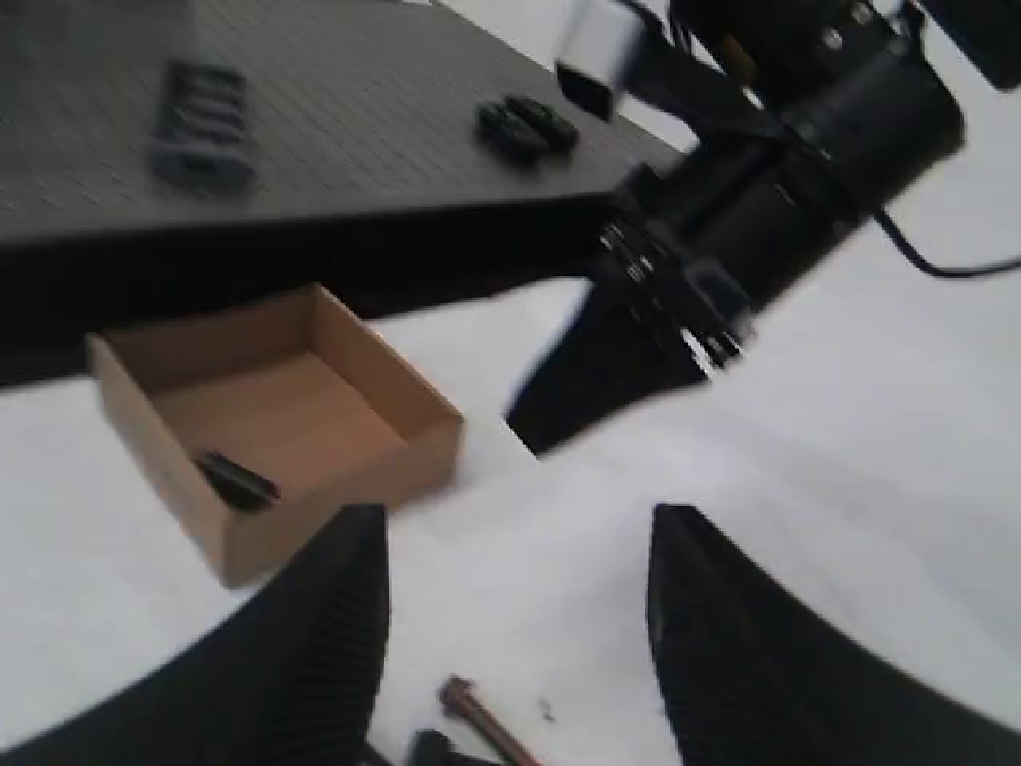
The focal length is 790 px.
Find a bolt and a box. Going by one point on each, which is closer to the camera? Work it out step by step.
Bolt: at (455, 694), depth ≈ 35.9 cm
Box: at (281, 383), depth ≈ 50.7 cm
Comparison: 35.9 < 50.7
Closer: bolt
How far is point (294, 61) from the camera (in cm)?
83.3
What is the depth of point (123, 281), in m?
0.53
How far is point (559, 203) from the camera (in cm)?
75.2
